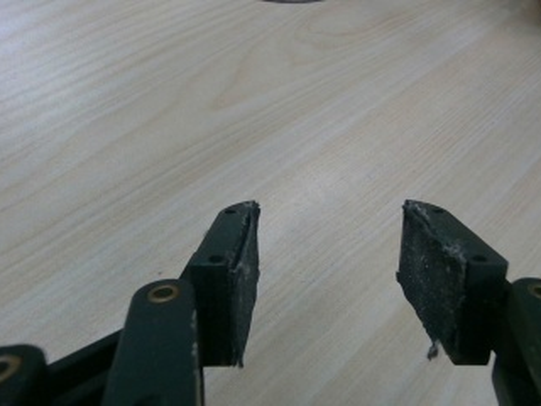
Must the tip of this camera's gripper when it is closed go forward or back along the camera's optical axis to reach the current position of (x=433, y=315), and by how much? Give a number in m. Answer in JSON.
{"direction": "back", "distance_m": 0.032}

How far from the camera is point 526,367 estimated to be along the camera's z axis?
2.20 inches

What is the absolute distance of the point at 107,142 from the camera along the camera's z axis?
18.2 cm

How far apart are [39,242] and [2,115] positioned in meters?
0.073

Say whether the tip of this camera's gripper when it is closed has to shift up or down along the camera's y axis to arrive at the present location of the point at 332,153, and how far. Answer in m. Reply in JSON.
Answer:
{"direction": "up", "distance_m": 0.033}

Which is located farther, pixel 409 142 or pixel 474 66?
pixel 474 66

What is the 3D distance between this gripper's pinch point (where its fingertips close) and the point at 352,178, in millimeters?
74

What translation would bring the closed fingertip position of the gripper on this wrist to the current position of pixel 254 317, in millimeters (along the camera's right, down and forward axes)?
(-25, 38, 34)

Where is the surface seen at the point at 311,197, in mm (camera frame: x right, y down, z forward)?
(20, -3, 174)

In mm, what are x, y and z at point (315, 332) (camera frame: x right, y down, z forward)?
(18, 51, 145)

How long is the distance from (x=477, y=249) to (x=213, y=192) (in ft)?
0.404

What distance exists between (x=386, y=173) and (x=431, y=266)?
0.110m

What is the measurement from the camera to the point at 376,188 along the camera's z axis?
0.179 metres

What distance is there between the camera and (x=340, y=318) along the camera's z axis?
0.148m

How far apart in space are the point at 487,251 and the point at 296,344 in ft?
0.301

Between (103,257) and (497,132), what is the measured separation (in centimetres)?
21.5

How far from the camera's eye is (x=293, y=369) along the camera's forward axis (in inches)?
5.42

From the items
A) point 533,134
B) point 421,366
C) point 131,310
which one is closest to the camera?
point 131,310

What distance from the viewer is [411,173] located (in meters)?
0.184

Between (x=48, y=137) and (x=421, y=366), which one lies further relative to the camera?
(x=48, y=137)

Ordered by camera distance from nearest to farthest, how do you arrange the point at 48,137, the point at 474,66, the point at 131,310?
the point at 131,310, the point at 48,137, the point at 474,66

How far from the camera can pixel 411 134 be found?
0.197 m

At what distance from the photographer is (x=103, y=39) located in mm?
216

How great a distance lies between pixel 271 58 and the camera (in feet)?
0.714

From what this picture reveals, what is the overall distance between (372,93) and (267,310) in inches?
5.42

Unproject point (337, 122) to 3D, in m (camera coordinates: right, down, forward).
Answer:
(0.037, -0.044, 0.197)
